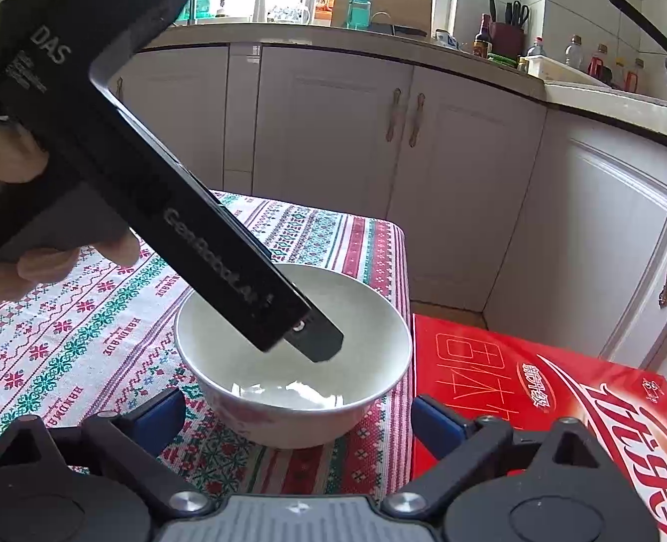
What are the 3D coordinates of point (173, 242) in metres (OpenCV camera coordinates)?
(-0.041, -0.008, 0.089)

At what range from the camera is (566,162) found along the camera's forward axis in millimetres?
719

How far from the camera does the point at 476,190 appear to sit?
94.9cm

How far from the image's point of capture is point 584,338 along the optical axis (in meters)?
0.577

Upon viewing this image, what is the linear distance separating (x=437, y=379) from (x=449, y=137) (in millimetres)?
806

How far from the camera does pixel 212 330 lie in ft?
0.591

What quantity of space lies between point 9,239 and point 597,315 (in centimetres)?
75.8

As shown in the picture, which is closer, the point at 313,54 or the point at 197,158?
the point at 313,54

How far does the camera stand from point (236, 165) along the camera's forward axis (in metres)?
0.982

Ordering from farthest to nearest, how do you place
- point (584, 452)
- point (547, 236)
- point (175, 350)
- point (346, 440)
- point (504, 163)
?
point (504, 163)
point (547, 236)
point (175, 350)
point (346, 440)
point (584, 452)

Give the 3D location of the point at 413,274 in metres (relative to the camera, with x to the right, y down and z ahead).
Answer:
(0.240, 0.008, 1.095)

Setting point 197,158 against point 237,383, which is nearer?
point 237,383

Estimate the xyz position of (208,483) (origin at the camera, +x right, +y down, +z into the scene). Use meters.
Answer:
(-0.056, 0.096, 0.142)

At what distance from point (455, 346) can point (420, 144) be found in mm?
755

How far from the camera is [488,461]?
0.233 ft

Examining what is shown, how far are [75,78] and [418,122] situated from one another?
0.915 metres

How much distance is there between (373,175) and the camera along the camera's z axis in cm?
96.3

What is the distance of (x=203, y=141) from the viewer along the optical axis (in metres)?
0.950

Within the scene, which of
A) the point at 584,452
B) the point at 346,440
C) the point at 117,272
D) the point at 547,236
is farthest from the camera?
the point at 547,236

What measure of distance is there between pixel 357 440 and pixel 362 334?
0.057 metres

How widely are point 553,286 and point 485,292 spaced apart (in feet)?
1.199

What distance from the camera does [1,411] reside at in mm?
137

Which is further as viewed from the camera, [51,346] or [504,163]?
[504,163]
